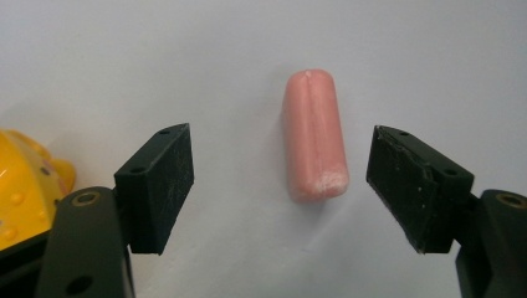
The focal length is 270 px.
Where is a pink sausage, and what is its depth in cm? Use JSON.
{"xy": [317, 168], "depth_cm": 14.6}
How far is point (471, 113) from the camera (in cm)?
21.3
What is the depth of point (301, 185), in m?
0.148
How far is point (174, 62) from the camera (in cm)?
22.3
